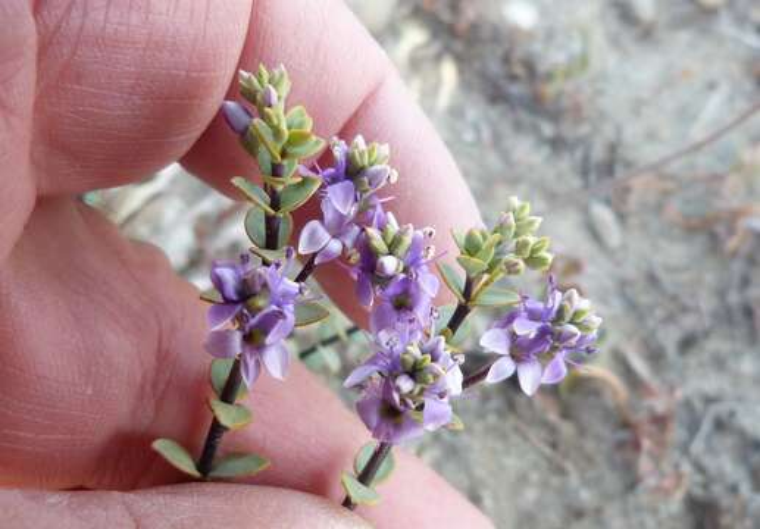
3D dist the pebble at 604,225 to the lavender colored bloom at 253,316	149 mm
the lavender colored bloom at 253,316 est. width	10 mm
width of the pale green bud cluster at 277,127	8 mm
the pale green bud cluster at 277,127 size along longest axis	14 mm
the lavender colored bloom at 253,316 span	14 mm
